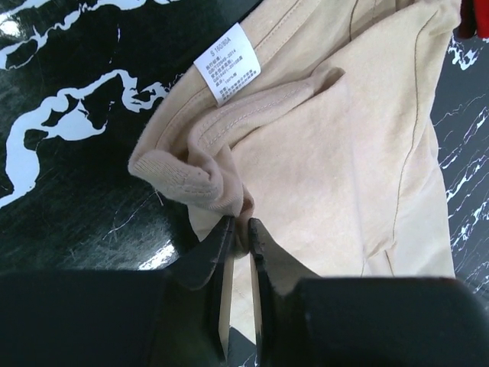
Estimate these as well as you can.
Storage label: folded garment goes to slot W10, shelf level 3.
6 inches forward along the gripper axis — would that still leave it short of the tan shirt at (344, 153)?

no

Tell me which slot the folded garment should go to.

The folded garment should go to slot W10.

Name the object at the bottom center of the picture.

A black two-fingered gripper

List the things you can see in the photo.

A beige garment with a white tag, a black gripper, a black surface with white marbling, and a bit of something red are in view.

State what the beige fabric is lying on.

The beige fabric is lying on a black surface with white marble-like streaks.

